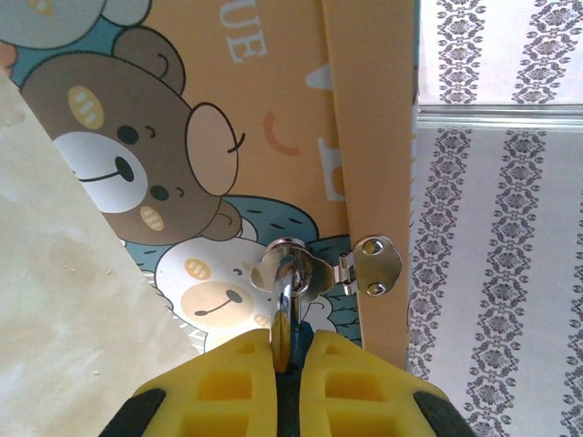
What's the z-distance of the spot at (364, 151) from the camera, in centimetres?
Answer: 6.8 centimetres
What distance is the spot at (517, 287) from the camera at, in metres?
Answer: 0.639 metres
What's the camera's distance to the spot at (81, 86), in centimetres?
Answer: 6.8 centimetres
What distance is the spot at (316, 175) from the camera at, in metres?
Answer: 0.075 metres
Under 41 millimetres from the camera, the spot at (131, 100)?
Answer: no
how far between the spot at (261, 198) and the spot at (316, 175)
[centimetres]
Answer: 1.4 centimetres
